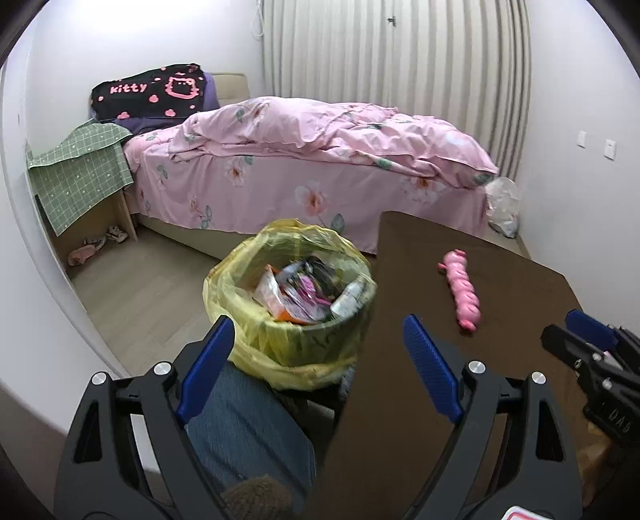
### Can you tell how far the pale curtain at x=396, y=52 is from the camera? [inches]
The pale curtain at x=396, y=52 sits about 62.2 in away.

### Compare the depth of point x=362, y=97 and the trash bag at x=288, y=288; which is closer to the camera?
That would be the trash bag at x=288, y=288.

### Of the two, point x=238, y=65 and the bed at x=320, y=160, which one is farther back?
The farther one is point x=238, y=65.

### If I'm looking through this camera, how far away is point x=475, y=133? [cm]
Point x=475, y=133 sits about 166.9 cm away.

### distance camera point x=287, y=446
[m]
Estimated at 0.212 m.

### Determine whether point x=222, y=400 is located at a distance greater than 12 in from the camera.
no

